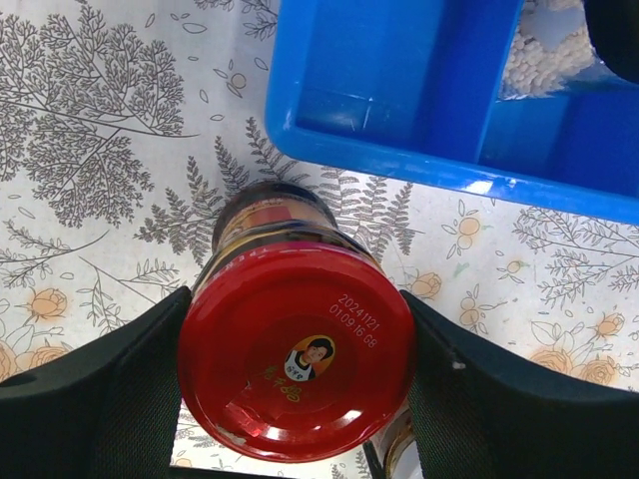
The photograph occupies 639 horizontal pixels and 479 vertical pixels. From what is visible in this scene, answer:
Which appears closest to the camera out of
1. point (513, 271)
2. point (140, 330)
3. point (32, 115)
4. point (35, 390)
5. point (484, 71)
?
point (35, 390)

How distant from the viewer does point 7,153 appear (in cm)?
20.9

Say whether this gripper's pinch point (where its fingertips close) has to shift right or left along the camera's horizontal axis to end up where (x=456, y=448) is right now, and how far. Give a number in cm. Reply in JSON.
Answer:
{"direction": "right", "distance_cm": 3.7}

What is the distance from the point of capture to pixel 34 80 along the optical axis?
0.664 ft

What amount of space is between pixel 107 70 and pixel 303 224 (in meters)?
0.14

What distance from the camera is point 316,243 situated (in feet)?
0.38

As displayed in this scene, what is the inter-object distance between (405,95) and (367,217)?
2.71 inches

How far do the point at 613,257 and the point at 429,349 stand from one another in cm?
24.1

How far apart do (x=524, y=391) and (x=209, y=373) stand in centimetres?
7.5

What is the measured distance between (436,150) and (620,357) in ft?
0.72

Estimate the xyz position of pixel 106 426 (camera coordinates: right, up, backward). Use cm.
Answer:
(-3.9, -3.4, -7.7)

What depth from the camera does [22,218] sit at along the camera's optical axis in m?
0.22

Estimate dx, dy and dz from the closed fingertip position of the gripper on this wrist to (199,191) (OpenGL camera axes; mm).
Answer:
(-57, 46, -80)

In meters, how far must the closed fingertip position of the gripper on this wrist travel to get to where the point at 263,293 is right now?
0.04

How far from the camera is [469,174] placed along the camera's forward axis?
6.27 inches

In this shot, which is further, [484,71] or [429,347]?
[484,71]

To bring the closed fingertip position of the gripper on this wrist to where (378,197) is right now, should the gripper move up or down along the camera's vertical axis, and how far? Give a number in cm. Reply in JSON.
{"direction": "up", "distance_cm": 4.4}

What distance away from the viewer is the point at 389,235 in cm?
25.4

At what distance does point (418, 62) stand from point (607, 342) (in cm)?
23.5

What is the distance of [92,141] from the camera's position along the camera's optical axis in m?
0.21

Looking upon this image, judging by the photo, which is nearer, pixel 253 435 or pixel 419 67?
pixel 253 435

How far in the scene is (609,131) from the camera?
21.8 cm

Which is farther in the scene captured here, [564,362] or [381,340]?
[564,362]

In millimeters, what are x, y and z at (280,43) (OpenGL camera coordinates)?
(-13, 64, -139)

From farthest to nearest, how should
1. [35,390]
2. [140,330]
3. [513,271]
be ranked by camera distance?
[513,271]
[140,330]
[35,390]

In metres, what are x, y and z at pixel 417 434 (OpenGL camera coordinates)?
(0.027, -0.055, -0.120)

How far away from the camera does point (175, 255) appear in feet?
0.78
